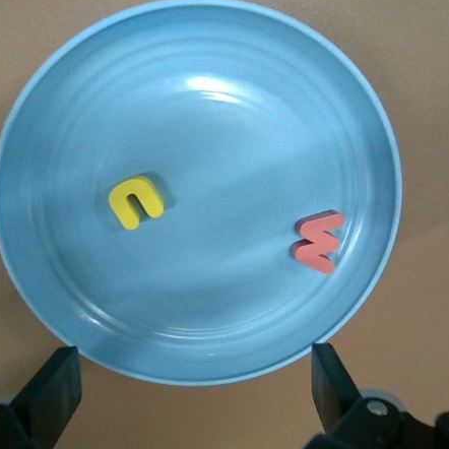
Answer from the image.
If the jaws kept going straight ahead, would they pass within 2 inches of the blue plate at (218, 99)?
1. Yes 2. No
2

